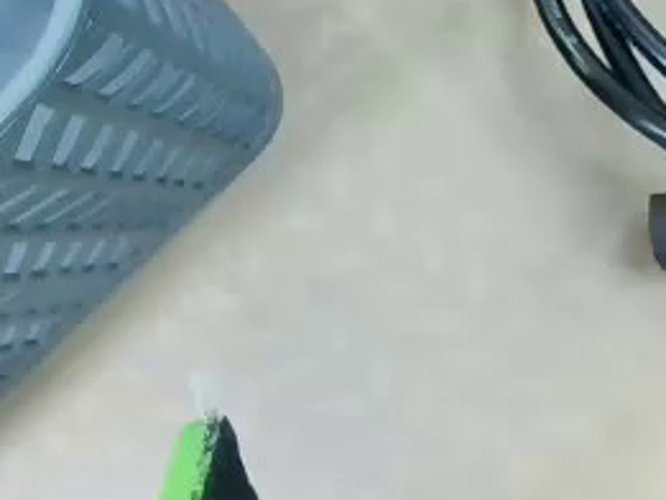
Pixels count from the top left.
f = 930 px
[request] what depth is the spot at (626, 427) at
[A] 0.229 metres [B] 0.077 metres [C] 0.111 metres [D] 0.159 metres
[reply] A
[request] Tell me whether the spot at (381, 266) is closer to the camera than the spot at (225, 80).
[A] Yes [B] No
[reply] B
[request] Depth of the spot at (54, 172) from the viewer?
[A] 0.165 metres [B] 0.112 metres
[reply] A
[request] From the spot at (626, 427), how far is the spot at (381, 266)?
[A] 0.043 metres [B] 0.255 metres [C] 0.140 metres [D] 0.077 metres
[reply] D
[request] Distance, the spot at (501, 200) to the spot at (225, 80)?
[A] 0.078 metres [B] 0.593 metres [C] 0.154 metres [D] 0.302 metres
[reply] A
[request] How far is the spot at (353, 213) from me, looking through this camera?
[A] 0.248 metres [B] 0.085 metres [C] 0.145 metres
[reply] A
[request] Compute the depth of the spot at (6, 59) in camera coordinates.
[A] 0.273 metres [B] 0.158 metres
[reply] A
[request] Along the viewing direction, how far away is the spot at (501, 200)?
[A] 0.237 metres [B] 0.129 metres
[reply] A
